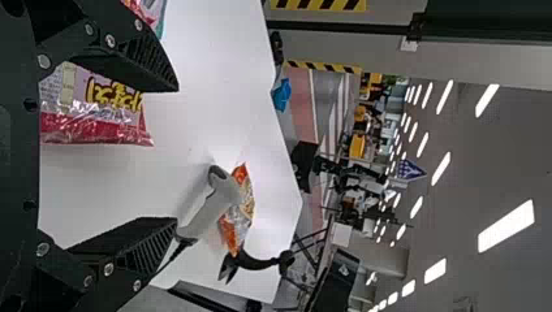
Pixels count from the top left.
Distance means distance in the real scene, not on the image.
(1) Please give distance of pixel [320, 76] from pixel [470, 141]. Tell me briefly.
Solution: Estimated: 10.1 ft.
(2) Determine the distance from pixel [346, 152] to pixel [538, 133]. Tell me briefly.
Solution: I get 17.7 ft.
(3) Tell me the distance between the camera and pixel [470, 141]. Tell me briefly.
Solution: The camera is 16.7 ft from pixel [470, 141].
